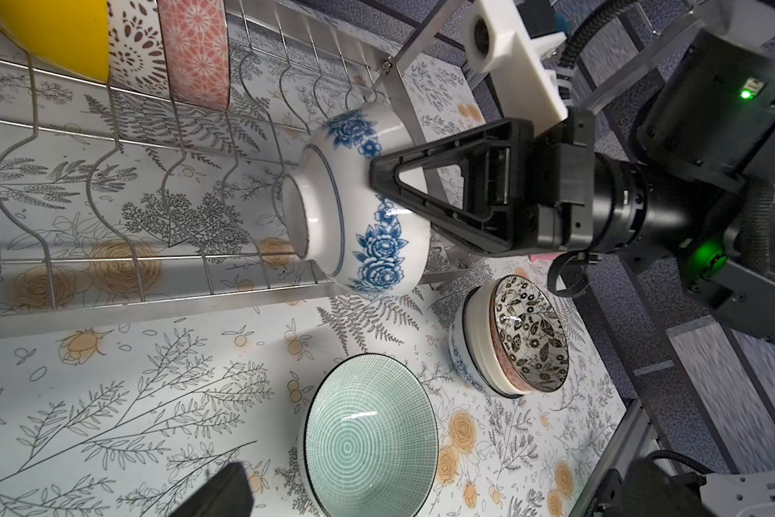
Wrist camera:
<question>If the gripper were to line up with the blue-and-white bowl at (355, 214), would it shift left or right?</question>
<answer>left</answer>
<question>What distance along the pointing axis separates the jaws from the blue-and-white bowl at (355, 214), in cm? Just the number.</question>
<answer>12.9</answer>
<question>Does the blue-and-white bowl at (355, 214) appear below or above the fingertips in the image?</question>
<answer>above</answer>
